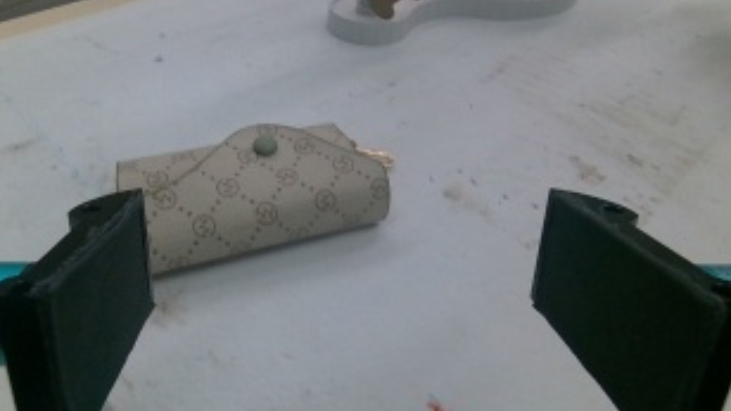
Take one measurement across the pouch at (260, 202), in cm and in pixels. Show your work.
Real size ≈ 5.2 cm
Endpoints: (243, 129), (270, 245)
Size in the image = √((270 - 243)² + (245 - 129)²) = 119 px
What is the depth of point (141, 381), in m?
0.176
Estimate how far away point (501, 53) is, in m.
0.351
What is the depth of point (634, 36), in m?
0.376
